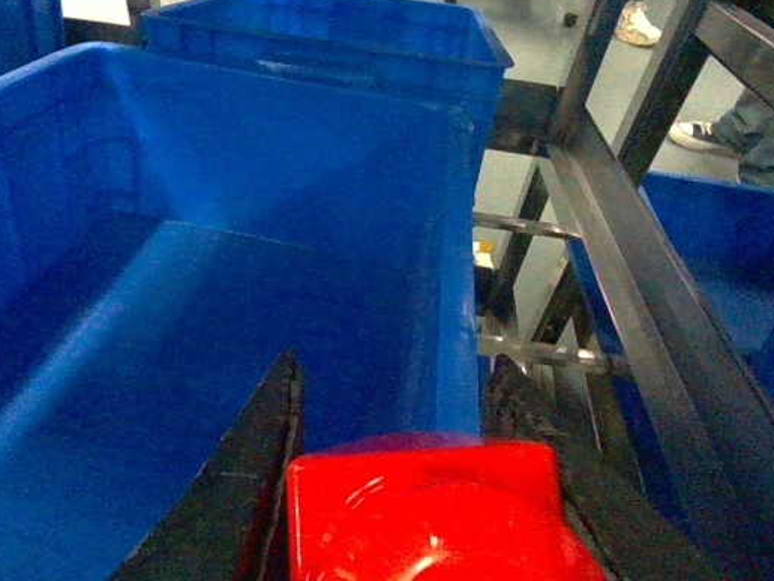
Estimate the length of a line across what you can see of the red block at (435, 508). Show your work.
True span ≈ 3.1 cm
Opposite edges: (287, 508), (563, 508)
Apparent span = 563 - 287 = 276 px
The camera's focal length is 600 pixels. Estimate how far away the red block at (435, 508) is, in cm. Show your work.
Depth = focal length × true span / apparent span = 600 × 3.1 / 276 = 6.7 cm
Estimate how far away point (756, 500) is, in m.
0.367
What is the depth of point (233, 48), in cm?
51.6
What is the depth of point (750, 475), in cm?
37.9
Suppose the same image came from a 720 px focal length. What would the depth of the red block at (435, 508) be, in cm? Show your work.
Depth = focal length × true span / apparent span = 720 × 3.1 / 276 = 8.1 cm
